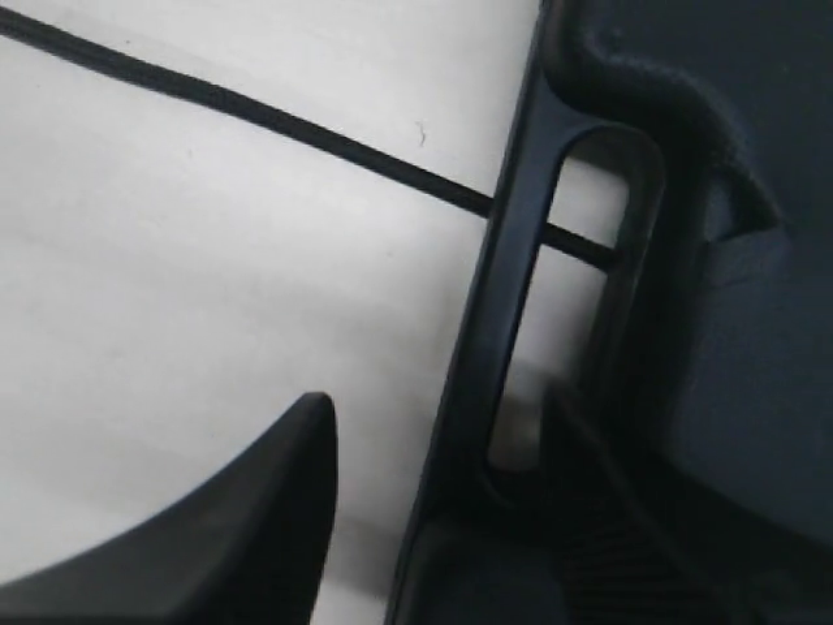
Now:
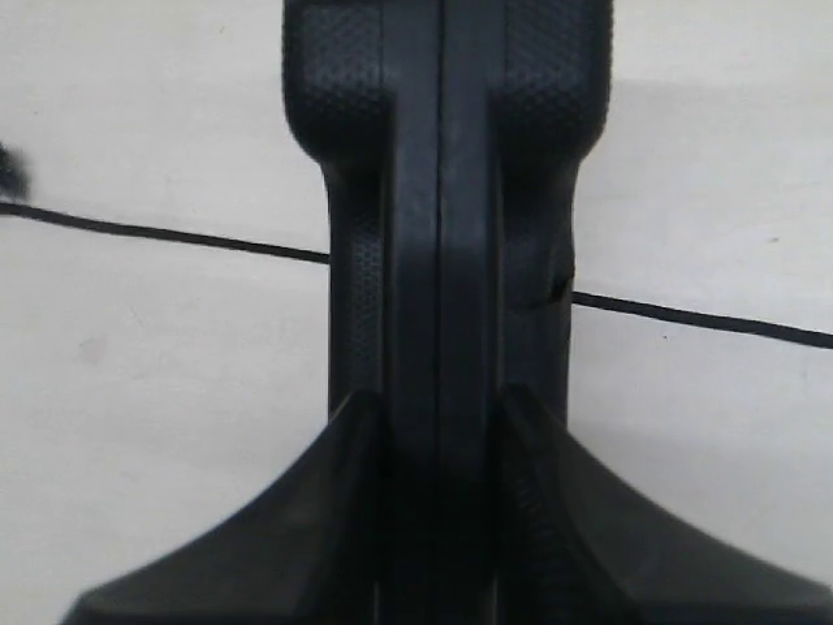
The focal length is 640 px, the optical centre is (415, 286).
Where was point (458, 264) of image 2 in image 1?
moved
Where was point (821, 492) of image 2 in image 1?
out of view
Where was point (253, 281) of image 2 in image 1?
[230, 196]
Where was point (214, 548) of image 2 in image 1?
on the gripper
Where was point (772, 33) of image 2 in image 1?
out of view
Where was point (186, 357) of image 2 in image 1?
[74, 301]
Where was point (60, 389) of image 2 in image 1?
out of view
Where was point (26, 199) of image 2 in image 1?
out of view
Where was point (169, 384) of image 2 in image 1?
[31, 342]
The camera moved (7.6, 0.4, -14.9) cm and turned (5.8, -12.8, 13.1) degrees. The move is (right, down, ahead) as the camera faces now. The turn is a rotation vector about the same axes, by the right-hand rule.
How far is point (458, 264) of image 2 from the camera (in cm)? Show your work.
In image 1: it moved, so can't triangulate
Estimated depth ≈ 10.6 cm
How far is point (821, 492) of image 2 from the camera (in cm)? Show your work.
In image 1: out of view, so can't triangulate
Estimated depth ≈ 29.4 cm
